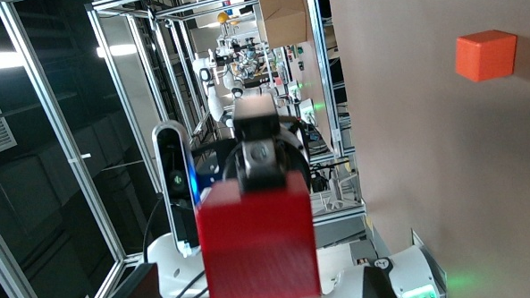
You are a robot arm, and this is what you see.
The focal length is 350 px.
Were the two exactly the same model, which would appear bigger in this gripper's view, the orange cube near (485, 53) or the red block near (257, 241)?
the red block

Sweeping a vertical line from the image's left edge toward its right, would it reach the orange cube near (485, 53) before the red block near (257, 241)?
no

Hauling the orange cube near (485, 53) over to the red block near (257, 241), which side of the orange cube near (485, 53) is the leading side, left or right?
left

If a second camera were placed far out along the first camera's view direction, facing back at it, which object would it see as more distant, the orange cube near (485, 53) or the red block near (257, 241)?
the red block

